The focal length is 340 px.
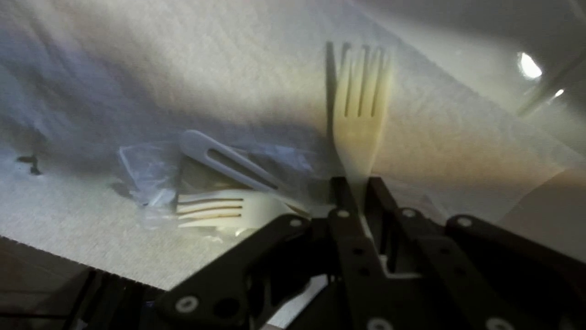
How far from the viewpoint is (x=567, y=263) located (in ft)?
0.324

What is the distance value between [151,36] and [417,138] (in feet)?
0.362

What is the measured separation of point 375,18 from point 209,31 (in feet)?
0.196

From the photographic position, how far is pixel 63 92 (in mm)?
132

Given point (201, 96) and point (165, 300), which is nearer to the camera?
point (165, 300)

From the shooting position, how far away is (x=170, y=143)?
13.7cm

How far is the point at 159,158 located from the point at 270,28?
0.068 m

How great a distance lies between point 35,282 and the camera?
1.214 m

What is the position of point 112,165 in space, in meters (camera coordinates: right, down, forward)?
(-0.081, 0.000, 0.150)

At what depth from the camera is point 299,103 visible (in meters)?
0.132

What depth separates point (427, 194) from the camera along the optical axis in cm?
15.2

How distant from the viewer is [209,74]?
0.124m

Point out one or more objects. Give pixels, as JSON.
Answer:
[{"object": "see-through wrapper", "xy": [155, 160]}]

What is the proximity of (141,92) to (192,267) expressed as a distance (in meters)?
0.085

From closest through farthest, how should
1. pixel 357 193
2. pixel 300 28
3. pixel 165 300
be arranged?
pixel 165 300 < pixel 300 28 < pixel 357 193

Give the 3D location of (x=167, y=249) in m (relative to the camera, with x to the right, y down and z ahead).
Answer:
(-0.061, 0.039, 0.160)

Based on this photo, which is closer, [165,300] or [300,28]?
[165,300]

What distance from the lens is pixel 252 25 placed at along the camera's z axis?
118 millimetres
